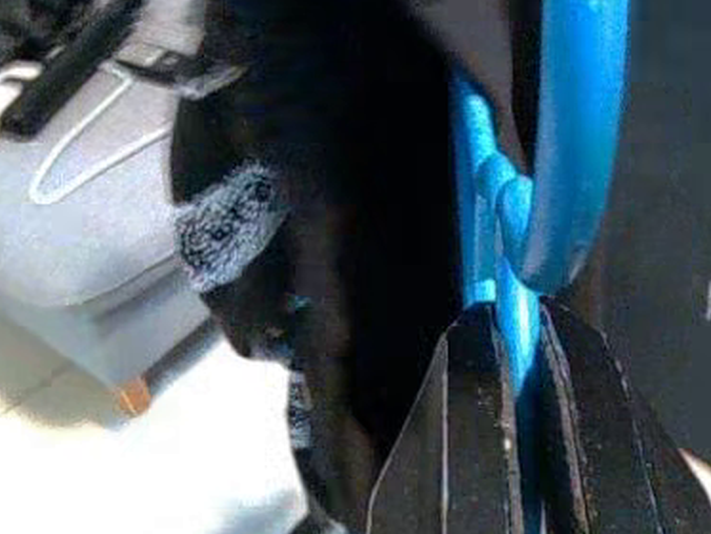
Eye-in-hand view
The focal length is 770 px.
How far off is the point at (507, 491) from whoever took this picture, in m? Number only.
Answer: 0.071
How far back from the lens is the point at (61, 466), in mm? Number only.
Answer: 959
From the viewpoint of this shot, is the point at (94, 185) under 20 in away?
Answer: No.
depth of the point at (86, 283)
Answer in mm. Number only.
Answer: 719
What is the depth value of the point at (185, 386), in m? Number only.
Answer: 1.029
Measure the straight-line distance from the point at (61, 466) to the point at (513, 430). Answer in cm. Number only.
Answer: 97.6
